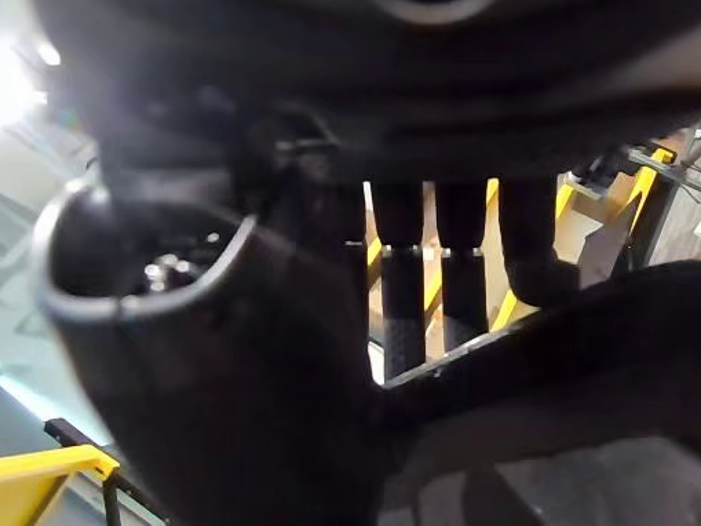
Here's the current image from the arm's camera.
Looking at this photo, what's the depth of the housing located at x=605, y=350? 7.8 centimeters.
Does pixel x=72, y=300 appear deeper in the image than pixel x=619, y=400? True or false? False.
I'm wondering how far the housing located at x=605, y=350 is from pixel x=72, y=300. 8.6 centimeters.
Which of the two, pixel x=97, y=109 or pixel x=619, y=325, is further from the camera? Pixel x=619, y=325.
How far is pixel x=623, y=479 from where the picture was taken? 7.4 centimeters.
what is distance between pixel x=306, y=386 and pixel x=623, y=479 6.1 centimeters.
I want to know how far pixel x=619, y=325 is from pixel x=576, y=394. 1.6 centimeters.
I want to know how far pixel x=306, y=386 is from the camera. 6.4 centimeters.
